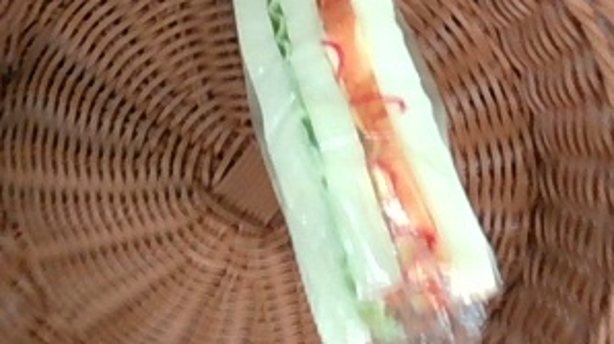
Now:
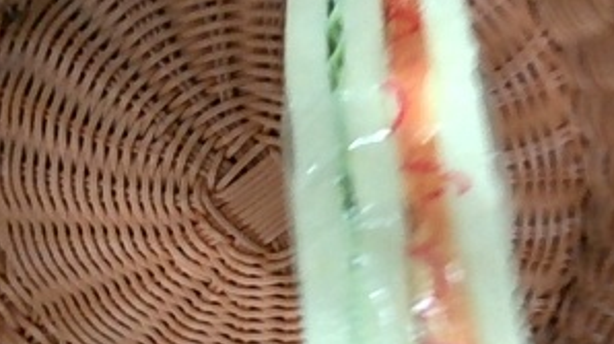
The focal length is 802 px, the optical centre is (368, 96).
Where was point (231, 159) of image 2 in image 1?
[219, 155]
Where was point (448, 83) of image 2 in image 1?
[374, 29]
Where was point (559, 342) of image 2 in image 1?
[539, 253]
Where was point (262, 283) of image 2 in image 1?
[270, 261]
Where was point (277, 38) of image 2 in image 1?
[233, 39]
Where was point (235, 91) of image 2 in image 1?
[209, 94]
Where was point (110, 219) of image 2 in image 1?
[127, 235]
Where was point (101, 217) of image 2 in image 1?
[119, 235]
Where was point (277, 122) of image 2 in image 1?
[251, 114]
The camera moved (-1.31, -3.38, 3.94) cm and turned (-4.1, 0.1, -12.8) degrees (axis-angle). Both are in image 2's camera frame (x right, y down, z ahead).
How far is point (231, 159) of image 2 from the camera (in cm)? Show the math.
Same point in image 1: (219, 155)
Lens distortion: small
Corrected for the turn = (219, 155) rotated by (4.1, -0.1, 12.8) degrees = (215, 63)
Shift in y = 63 − 159 = -96 px
Pixels from centre = 63 − 96 = -33 px
Depth = (focal length × move down − pixels from centre × move ahead) ÷ shift = (802 × (-3.38) − (-33) × 3.94) ÷ (-96) = (-2710.76 − (-130.02)) ÷ (-96) = -2580.74 ÷ (-96) = 26.9 cm
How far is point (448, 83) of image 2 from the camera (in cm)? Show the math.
Same point in image 1: (374, 29)
Lens distortion: small
Corrected for the turn = (374, 29) rotated by (4.1, -0.1, 12.8) degrees = (394, -26)
Shift in y = -26 − 83 = -109 px
Pixels from centre = -26 − 96 = -122 px
Depth = (focal length × move down − pixels from centre × move ahead) ÷ shift = (802 × (-3.38) − (-122) × 3.94) ÷ (-109) = (-2710.76 − (-480.68)) ÷ (-109) = -2230.08 ÷ (-109) = 20.5 cm
